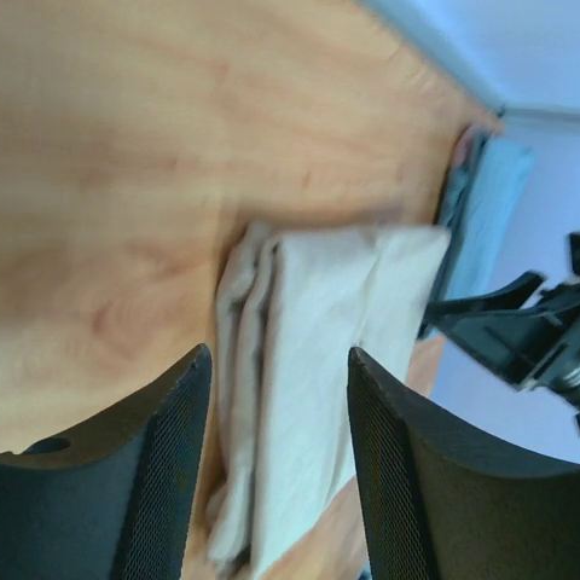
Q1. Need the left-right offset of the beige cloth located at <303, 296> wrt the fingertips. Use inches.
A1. About 0.5 inches right.

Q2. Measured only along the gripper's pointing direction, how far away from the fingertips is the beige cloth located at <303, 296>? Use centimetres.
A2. Approximately 7.2 centimetres.

